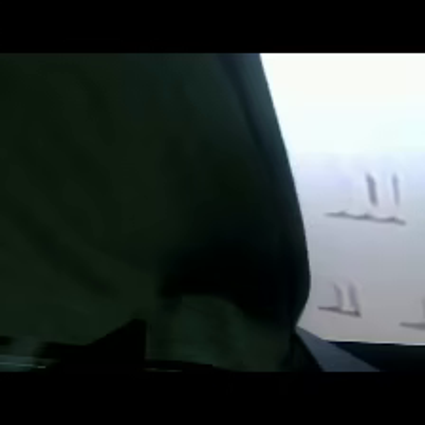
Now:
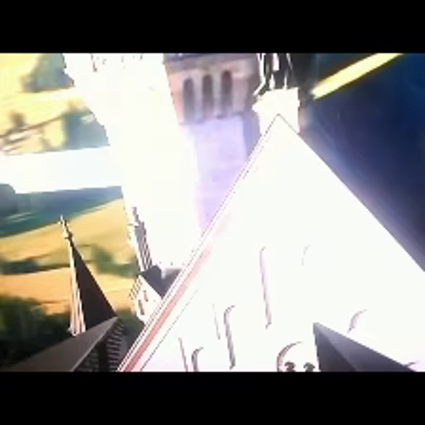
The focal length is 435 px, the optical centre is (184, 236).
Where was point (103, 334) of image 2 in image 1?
on the gripper
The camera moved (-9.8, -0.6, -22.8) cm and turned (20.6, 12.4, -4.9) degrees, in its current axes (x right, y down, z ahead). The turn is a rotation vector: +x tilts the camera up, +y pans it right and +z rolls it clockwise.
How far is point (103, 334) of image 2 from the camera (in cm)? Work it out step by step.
In image 1: it moves with the camera, so can't triangulate
Estimated depth ≈ 13.8 cm
